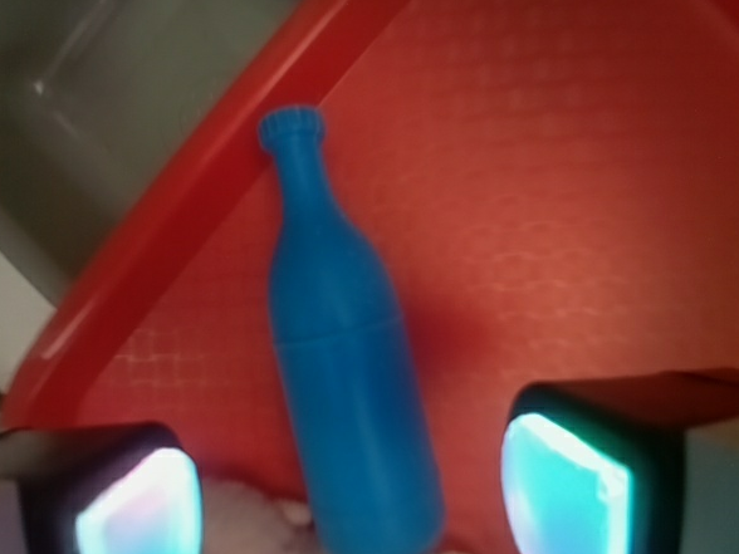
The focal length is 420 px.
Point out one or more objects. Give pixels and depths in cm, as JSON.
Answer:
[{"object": "bright blue plastic bottle", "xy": [342, 388], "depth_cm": 10.2}, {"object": "red plastic tray", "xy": [576, 163], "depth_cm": 12.9}]

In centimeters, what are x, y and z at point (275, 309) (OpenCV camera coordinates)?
(-2.5, 0.9, 11.2)

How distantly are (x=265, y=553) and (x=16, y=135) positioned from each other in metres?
0.176

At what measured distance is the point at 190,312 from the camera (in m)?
0.136

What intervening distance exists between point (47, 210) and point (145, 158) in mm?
44

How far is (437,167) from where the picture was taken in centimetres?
13.1

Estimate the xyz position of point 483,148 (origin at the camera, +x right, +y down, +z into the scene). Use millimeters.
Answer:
(36, -40, 131)

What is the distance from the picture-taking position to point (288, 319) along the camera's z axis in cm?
10.9

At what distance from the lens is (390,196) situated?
132 mm

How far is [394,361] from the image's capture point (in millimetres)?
107

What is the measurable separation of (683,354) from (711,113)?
7.8cm

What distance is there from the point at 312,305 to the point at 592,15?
129 millimetres

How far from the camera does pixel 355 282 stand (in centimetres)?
10.8

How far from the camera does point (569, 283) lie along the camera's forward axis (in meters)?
0.129

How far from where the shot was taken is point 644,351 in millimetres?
127
